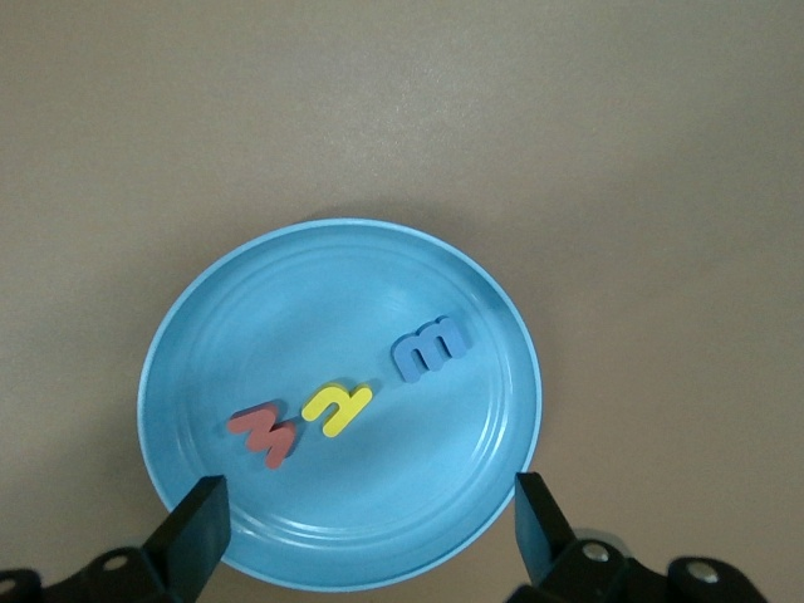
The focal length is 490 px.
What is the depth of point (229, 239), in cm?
23.7
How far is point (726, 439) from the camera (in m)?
0.30
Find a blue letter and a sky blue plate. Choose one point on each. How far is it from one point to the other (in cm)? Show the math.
Blue letter: pixel (427, 348), depth ≈ 25.0 cm
Sky blue plate: pixel (328, 303), depth ≈ 24.6 cm
Gap in the image plane ≈ 5.5 cm
Depth gap = 25.0 - 24.6 = 0.4 cm
Straight-line distance = sqrt(gap in the image plane^2 + depth gap^2) = sqrt(5.5^2 + 0.4^2) = 5.5 cm
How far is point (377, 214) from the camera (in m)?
0.24
